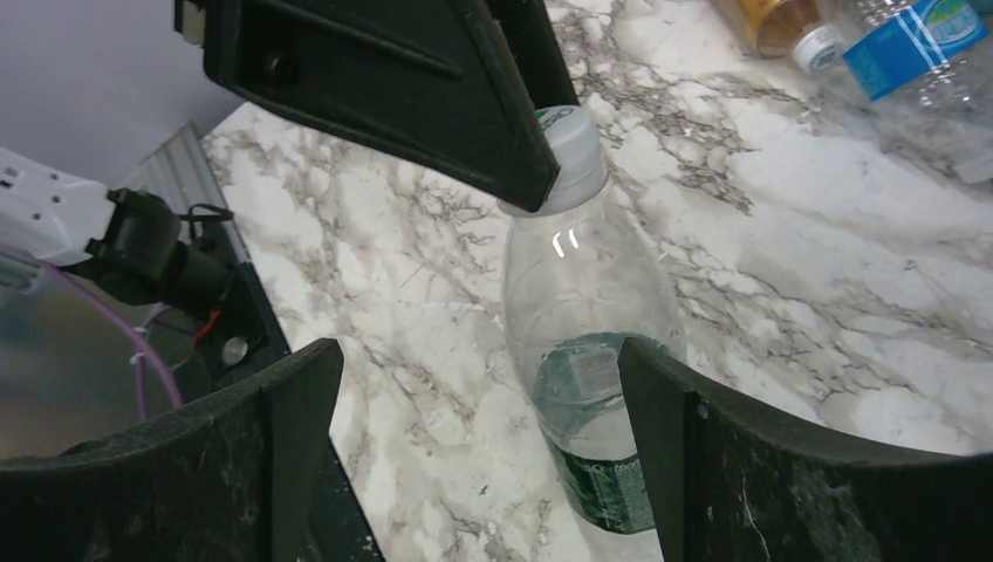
> Would taping a card over the left half of the image leave the blue label at <936, 28> mostly uncovered?
Yes.
> If the bottle at <588, 289> is tapped gently on its left side as the camera sees it, so it shifts a bit, are the blue label at <936, 28> and the bottle at <588, 289> further apart or closer together afterwards?
Closer together.
> Which statement about distance from the camera is false: the blue label at <936, 28> is nearer or the bottle at <588, 289> is nearer?
The blue label is nearer.
> Suppose the image is mirrored top-to-bottom; is the bottle at <588, 289> then positioned lower in it than the blue label at <936, 28>?
No.
